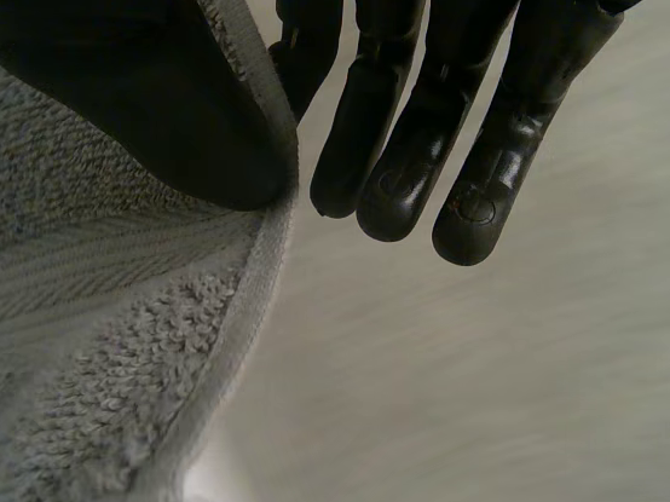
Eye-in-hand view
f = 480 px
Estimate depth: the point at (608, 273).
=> 53.3 cm
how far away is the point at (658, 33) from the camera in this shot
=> 51.5 cm
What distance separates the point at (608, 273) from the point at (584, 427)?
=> 17.6 cm
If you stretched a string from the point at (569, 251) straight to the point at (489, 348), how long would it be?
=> 14.1 cm
